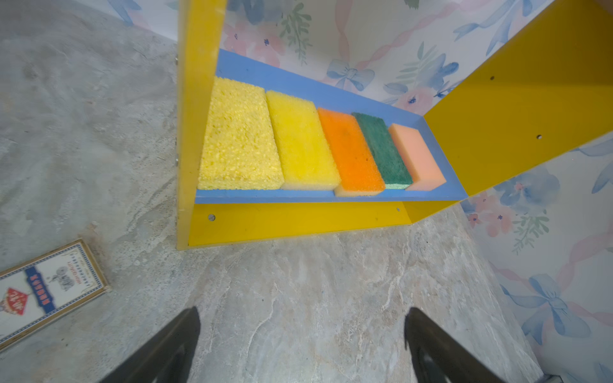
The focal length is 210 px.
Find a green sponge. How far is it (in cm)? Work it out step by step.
Pixel: (388, 160)
Opposite edges: (368, 115), (401, 189)
Span in the image = √((401 - 368)² + (189 - 115)²) = 81 px
Physical span ≈ 11.9 cm
Distance = focal length · physical span / span in the image = 210 · 11.9 / 81 = 30.9 cm
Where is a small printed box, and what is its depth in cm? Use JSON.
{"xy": [58, 281], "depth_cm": 20.7}
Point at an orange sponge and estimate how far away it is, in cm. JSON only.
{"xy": [360, 177], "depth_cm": 25.9}
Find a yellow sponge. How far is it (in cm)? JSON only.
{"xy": [239, 164], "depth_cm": 19.2}
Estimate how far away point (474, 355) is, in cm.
44.7
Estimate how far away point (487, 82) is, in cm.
39.8
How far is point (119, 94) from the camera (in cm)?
33.7
